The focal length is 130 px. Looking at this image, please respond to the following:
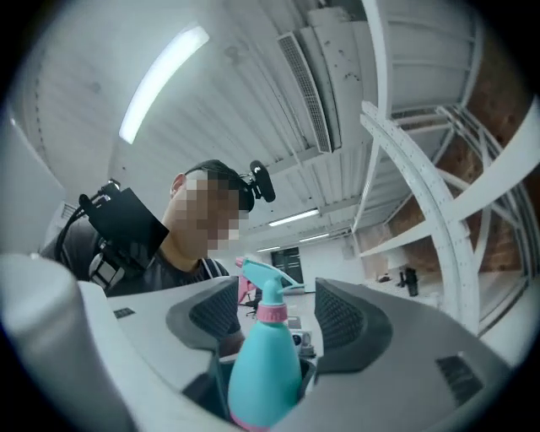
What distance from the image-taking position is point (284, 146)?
165.9cm

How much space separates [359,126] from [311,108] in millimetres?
570

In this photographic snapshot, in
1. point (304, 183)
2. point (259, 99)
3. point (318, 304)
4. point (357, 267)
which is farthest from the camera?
point (357, 267)

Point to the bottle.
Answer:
(263,371)

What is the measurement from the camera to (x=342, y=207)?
326.7cm

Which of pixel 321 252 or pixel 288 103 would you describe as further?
pixel 321 252

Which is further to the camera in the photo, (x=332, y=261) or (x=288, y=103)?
(x=332, y=261)

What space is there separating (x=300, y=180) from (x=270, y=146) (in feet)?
3.247

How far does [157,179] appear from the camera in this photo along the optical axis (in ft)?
5.777

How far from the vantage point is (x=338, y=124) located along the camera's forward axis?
3.520 feet

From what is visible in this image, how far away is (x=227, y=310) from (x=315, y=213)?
285.7 centimetres

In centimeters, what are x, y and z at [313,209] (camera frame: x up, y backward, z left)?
(16.4, -270.7, -88.4)

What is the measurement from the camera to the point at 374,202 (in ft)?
3.493

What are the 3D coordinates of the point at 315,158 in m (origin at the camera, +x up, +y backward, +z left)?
(0.819, -1.626, -0.584)

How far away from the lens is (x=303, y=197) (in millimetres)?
2936

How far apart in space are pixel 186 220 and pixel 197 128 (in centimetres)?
165.8

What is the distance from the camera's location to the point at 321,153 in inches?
62.21

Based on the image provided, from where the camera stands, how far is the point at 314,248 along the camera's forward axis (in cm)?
572.8
